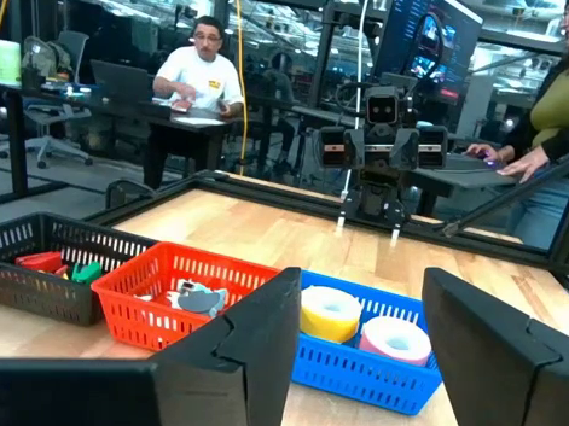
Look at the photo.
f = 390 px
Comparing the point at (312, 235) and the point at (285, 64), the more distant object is the point at (285, 64).
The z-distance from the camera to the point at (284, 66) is 3.32 m.
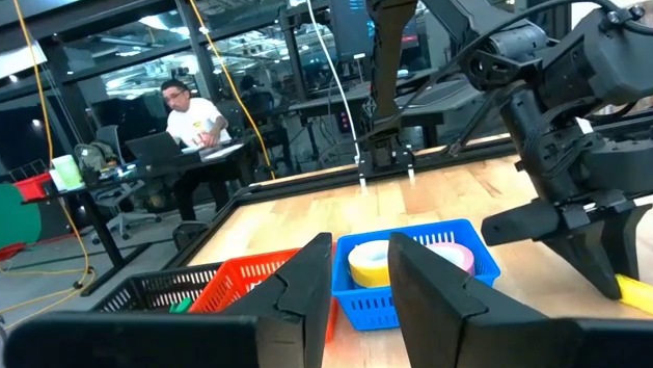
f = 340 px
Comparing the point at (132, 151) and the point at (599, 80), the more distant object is the point at (132, 151).
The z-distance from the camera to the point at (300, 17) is 1.56 m.
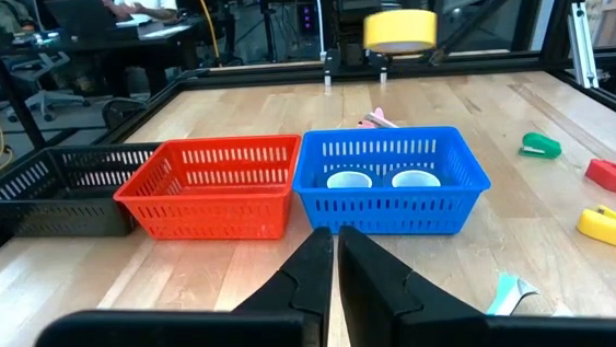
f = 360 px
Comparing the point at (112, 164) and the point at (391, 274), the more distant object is the point at (112, 164).
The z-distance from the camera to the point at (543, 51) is 0.68 m.
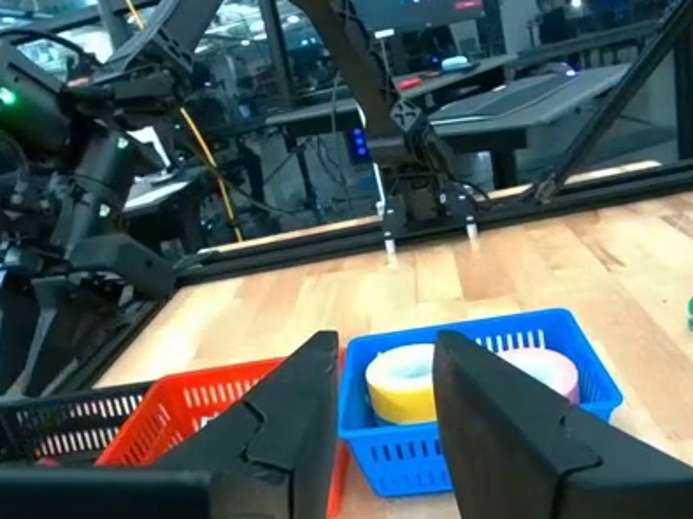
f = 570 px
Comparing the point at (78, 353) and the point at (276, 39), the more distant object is the point at (276, 39).
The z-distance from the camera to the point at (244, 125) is 3.11 m.
